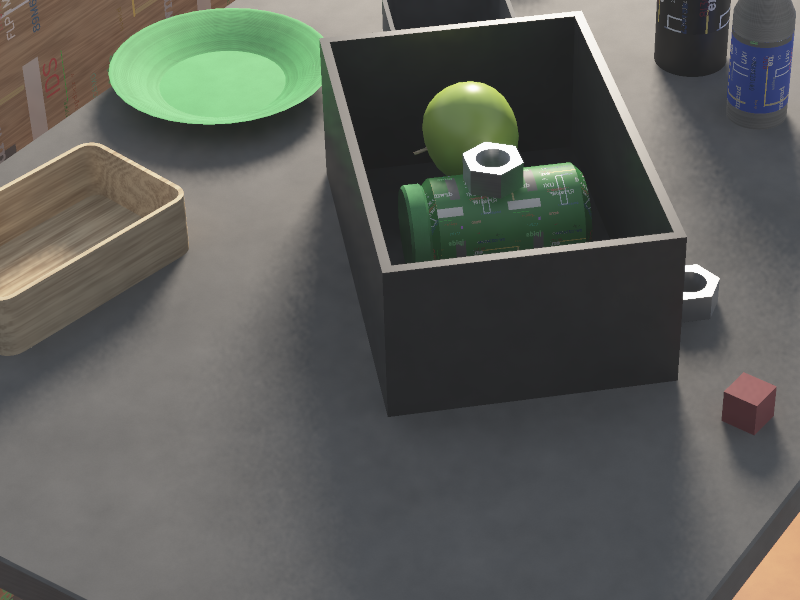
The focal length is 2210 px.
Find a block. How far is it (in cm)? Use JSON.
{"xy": [748, 403], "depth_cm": 144.5}
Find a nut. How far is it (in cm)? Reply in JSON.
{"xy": [492, 170], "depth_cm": 154.3}
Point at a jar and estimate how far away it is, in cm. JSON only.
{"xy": [494, 222], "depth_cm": 155.6}
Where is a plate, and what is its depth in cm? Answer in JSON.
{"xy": [218, 66], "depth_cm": 184.1}
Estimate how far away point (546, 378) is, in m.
1.48
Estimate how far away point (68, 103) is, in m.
1.99
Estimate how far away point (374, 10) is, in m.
1.92
